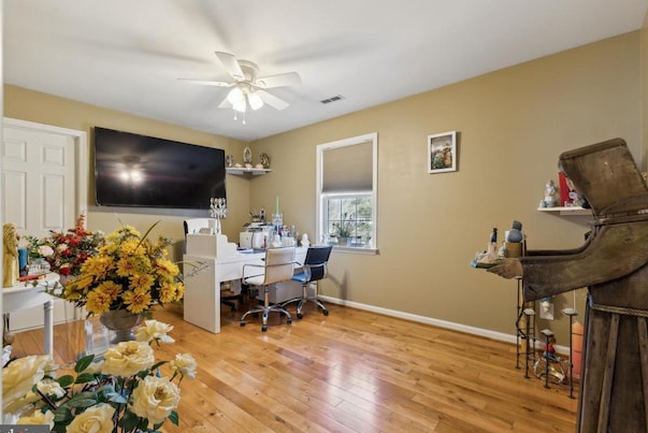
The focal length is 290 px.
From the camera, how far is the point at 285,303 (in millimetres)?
3664

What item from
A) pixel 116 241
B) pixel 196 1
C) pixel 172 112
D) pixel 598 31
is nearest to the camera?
pixel 116 241

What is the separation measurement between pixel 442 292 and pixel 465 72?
7.29 feet

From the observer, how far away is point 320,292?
4131 mm

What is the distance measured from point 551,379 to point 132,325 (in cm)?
270

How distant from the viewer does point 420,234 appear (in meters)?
3.24

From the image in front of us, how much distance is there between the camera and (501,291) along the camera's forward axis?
8.98 feet

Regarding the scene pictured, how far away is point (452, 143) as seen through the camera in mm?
3016

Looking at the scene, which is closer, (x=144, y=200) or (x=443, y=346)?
(x=443, y=346)

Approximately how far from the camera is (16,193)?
9.76ft

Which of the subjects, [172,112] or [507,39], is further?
[172,112]

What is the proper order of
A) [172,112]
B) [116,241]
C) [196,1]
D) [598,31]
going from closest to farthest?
1. [116,241]
2. [196,1]
3. [598,31]
4. [172,112]

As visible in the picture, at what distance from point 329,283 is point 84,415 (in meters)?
3.64

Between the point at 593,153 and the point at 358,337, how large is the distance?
95.5 inches

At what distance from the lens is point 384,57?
254 centimetres

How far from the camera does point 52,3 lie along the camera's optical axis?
187 centimetres

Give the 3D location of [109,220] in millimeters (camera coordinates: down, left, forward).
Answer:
(58, 2715, 3569)

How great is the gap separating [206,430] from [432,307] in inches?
95.3

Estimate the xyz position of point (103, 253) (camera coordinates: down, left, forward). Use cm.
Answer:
(11, 68, 87)

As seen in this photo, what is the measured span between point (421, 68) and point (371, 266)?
2.25 metres

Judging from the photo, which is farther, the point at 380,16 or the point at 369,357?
the point at 369,357

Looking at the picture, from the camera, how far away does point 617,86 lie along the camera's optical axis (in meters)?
2.26

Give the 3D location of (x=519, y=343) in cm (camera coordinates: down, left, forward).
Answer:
(114, -175, 258)
